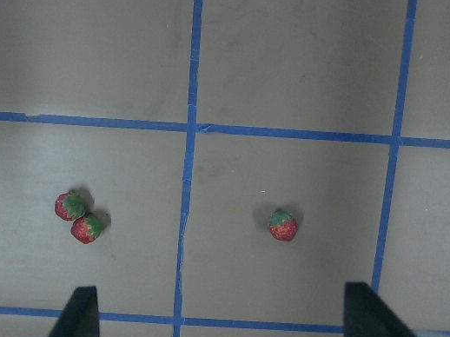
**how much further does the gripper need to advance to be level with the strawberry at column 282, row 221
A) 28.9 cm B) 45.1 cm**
A

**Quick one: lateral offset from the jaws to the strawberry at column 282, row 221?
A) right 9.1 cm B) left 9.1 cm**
A

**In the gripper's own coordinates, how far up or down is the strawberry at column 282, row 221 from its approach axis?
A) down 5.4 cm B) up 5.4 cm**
A

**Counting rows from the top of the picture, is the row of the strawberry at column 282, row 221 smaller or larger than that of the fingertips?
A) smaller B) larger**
A

